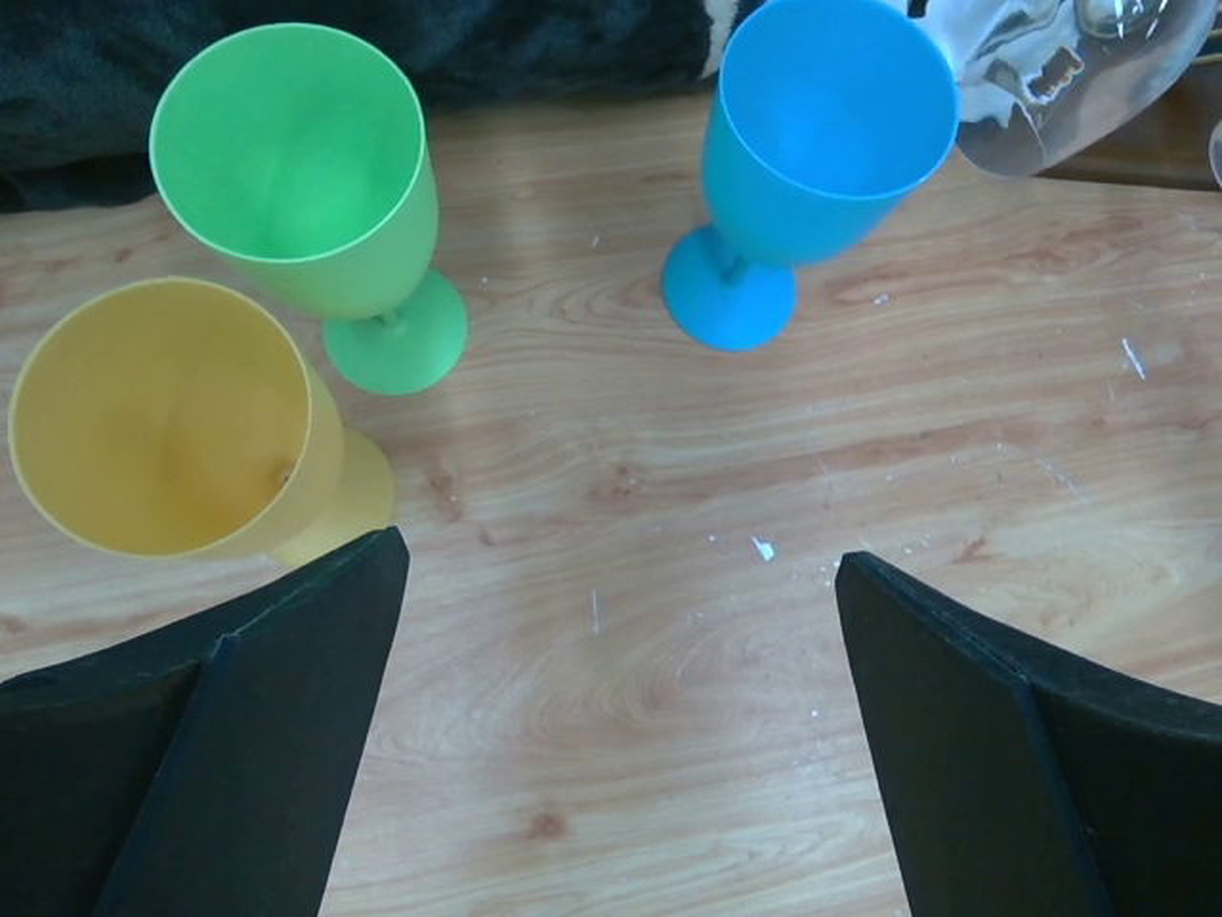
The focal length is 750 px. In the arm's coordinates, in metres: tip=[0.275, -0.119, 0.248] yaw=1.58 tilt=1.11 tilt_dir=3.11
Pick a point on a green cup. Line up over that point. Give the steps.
Green cup: pixel (287, 142)
Where the gripper would land: (581, 608)
Offset right in the picture: about -0.123 m
Offset up in the picture: about 0.166 m
Picture right, in the arm's axes = (cos(yaw), sin(yaw)) = (cos(1.58), sin(1.58)) = (-0.009, 1.000)
Picture up, in the arm's axes = (-sin(yaw), cos(yaw)) = (-1.000, -0.009)
Move = offset right * picture right + offset up * picture up = -0.123 * (-0.009, 1.000) + 0.166 * (-1.000, -0.009) = (-0.165, -0.124) m
Goal = tip + move = (0.275, -0.119) + (-0.165, -0.124) = (0.110, -0.243) m
Length of the move = sqrt((-0.165)^2 + (-0.124)^2) = 0.206 m
Already lined up (within 0.02 m)? 0.206 >= 0.02, so no
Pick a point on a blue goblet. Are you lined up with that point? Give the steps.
Blue goblet: pixel (833, 119)
Where the gripper would land: (581, 608)
Offset right in the picture: about 0.094 m
Offset up in the picture: about 0.198 m
Picture right, in the arm's axes = (cos(yaw), sin(yaw)) = (cos(1.58), sin(1.58)) = (-0.009, 1.000)
Picture up, in the arm's axes = (-sin(yaw), cos(yaw)) = (-1.000, -0.009)
Move = offset right * picture right + offset up * picture up = 0.094 * (-0.009, 1.000) + 0.198 * (-1.000, -0.009) = (-0.199, 0.092) m
Goal = tip + move = (0.275, -0.119) + (-0.199, 0.092) = (0.076, -0.027) m
Length of the move = sqrt((-0.199)^2 + 0.092^2) = 0.219 m
Lined up (within 0.02 m)? 0.219 >= 0.02, so no
